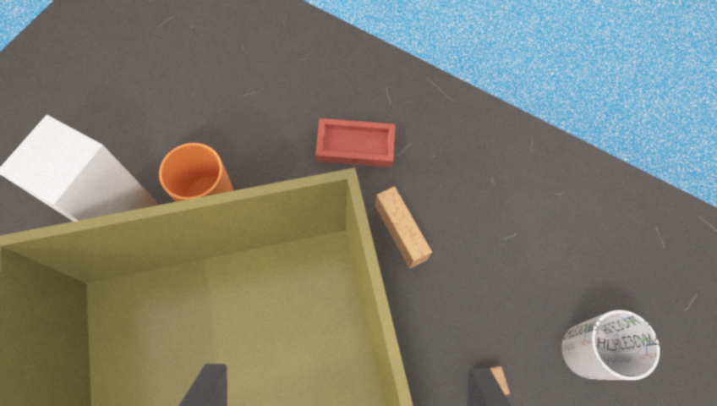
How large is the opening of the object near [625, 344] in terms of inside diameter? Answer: 5 centimeters
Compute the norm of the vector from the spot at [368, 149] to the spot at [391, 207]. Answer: 7 centimeters
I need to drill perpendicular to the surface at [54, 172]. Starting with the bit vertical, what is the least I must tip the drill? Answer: 0°
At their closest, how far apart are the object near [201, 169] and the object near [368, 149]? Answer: 8 centimeters
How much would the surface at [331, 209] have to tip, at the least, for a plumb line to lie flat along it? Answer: 0°
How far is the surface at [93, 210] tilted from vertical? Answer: 0°
